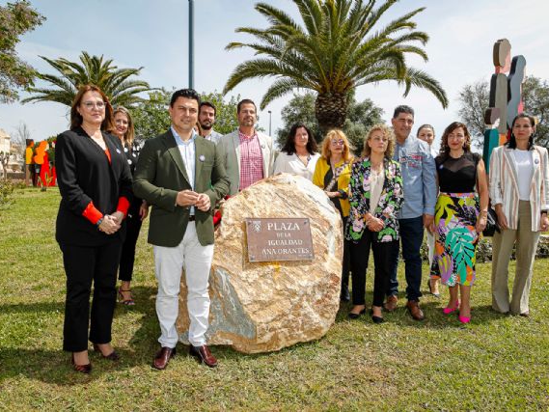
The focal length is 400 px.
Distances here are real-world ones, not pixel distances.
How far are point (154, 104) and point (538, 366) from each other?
2597 cm

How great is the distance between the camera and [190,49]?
8.24 meters

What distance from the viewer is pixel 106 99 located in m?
3.46

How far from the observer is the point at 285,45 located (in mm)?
11423

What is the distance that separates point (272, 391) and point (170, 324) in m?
1.00

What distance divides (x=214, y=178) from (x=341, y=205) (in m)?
1.68

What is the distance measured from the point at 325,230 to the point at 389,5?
1018 cm

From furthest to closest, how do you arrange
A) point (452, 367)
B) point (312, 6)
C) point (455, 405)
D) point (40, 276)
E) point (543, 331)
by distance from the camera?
point (312, 6)
point (40, 276)
point (543, 331)
point (452, 367)
point (455, 405)

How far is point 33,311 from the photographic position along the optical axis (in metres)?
4.61

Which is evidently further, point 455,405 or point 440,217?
point 440,217

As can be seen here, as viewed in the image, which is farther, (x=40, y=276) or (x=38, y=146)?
(x=38, y=146)

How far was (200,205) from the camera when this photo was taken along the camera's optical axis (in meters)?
3.18

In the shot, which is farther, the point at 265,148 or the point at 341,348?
the point at 265,148

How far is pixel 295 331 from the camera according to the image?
3.70 m

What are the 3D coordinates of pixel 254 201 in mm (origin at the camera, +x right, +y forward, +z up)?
(-197, 3898, 47)

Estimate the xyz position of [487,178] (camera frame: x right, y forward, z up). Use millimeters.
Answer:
(2661, 5014, 349)

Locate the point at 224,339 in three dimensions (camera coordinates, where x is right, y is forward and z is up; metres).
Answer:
(-0.44, 3.55, -1.18)

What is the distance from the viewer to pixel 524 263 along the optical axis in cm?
462

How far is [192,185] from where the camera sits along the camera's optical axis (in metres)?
3.33

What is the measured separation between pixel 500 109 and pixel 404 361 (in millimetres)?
6265

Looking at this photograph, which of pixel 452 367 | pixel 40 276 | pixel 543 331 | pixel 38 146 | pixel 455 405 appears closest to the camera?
pixel 455 405

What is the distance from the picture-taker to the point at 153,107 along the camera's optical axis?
89.7 ft

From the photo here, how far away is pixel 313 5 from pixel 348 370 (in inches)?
420
